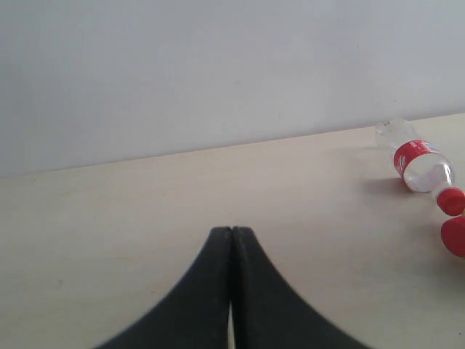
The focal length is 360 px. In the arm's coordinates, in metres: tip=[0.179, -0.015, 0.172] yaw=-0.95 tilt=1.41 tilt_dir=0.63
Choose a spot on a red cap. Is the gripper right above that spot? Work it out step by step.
Red cap: at (451, 199)
Going straight down, the gripper lands: below the picture
Offset right in the picture ≈ 0.229 m
Offset up in the picture ≈ 0.236 m
Picture right, in the arm's axes = (cos(yaw), sin(yaw)) = (cos(-0.95), sin(-0.95)) = (0.582, -0.813)
Picture up, in the arm's axes = (-sin(yaw), cos(yaw)) = (0.813, 0.582)
Move = offset right × picture right + offset up × picture up = 0.229 × (0.582, -0.813) + 0.236 × (0.813, 0.582) = (0.325, -0.049) m
New position = tip + move = (0.179, -0.015) + (0.325, -0.049) = (0.504, -0.064) m
Length of the move = √(0.325² + (-0.049)²) = 0.329 m
Lined up (within 0.02 m)? 0.329 ≥ 0.02, so no
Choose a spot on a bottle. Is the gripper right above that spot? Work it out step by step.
Bottle: at (425, 170)
Going straight down, the gripper lands: below the picture
Offset right in the picture ≈ 0.241 m
Offset up in the picture ≈ 0.318 m
Picture right, in the arm's axes = (cos(yaw), sin(yaw)) = (cos(-0.95), sin(-0.95)) = (0.582, -0.813)
Picture up, in the arm's axes = (-sin(yaw), cos(yaw)) = (0.813, 0.582)
Move = offset right × picture right + offset up × picture up = 0.241 × (0.582, -0.813) + 0.318 × (0.813, 0.582) = (0.399, -0.011) m
New position = tip + move = (0.179, -0.015) + (0.399, -0.011) = (0.578, -0.026) m
Length of the move = √(0.399² + (-0.011)²) = 0.399 m
Lined up (within 0.02 m)? 0.399 ≥ 0.02, so no
